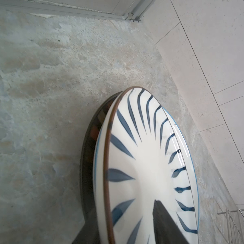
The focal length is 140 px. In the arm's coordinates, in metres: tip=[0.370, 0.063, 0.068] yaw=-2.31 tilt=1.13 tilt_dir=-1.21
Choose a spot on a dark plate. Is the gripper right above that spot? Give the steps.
Dark plate: at (87, 169)
Going straight down, the gripper lands at: (85, 208)
Error right in the image ≈ -0.019 m
Error up in the image ≈ 0.027 m
Image right, in the arm's axes = (cos(yaw), sin(yaw)) = (cos(-2.31), sin(-2.31)) = (-0.674, -0.739)
Image up, in the arm's axes = (-sin(yaw), cos(yaw)) = (0.739, -0.674)
Move = error right · image right + error up · image up = -0.019 · (-0.674, -0.739) + 0.027 · (0.739, -0.674) = (0.033, -0.004) m
Target = tip + move = (0.370, 0.063) + (0.033, -0.004) = (0.403, 0.059) m
Distance to move = √(0.033² + (-0.004)²) = 0.033 m
Lined up (within 0.02 m)? 0.033 ≥ 0.02, so no
